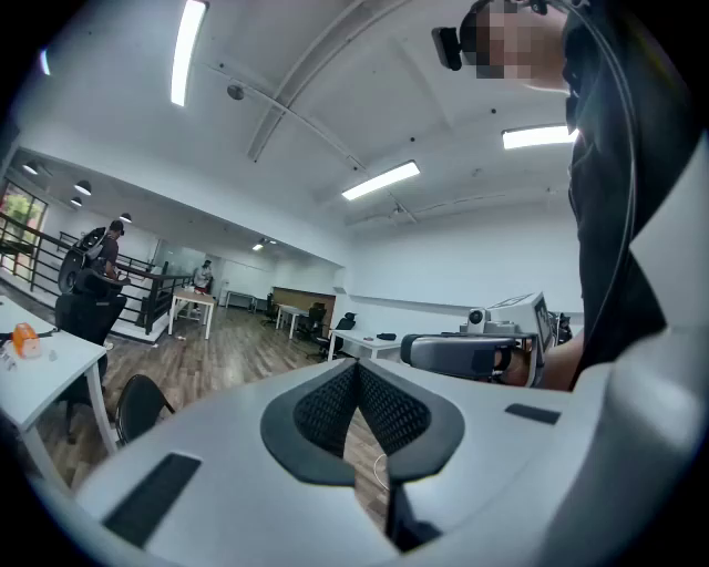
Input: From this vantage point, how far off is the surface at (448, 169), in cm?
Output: Around 204 cm.
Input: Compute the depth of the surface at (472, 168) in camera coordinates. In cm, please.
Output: Around 186 cm.
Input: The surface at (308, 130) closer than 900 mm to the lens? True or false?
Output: False.
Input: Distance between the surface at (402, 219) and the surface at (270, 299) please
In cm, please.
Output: Around 506 cm.
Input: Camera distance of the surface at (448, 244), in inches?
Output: Around 107 in.
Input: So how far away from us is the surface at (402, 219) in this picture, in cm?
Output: Around 330 cm.
